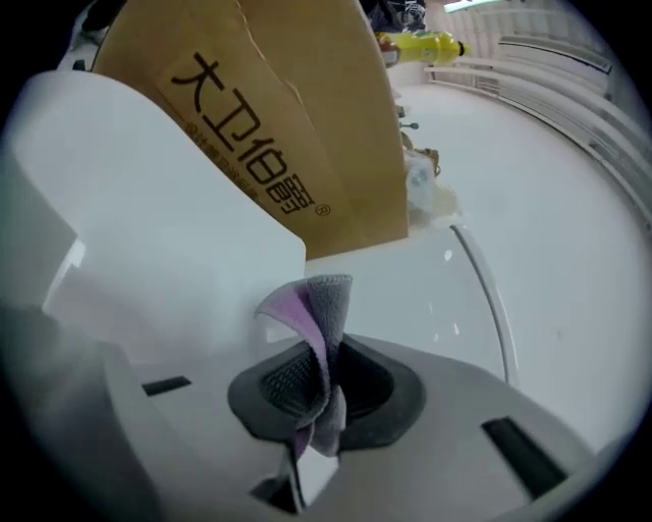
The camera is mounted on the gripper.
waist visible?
No
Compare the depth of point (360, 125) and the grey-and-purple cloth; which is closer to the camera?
The grey-and-purple cloth
